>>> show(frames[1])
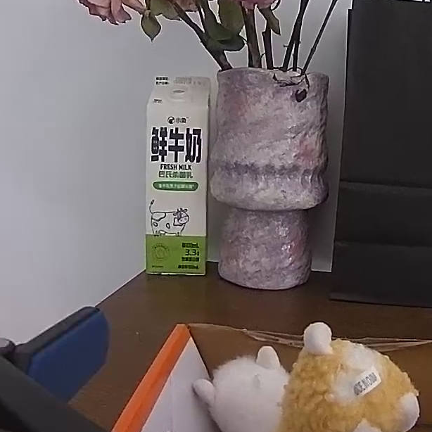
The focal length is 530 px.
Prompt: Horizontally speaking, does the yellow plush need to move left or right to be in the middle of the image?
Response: left

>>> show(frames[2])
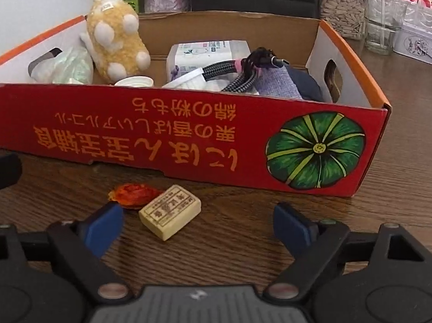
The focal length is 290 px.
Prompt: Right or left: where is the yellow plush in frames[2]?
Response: left

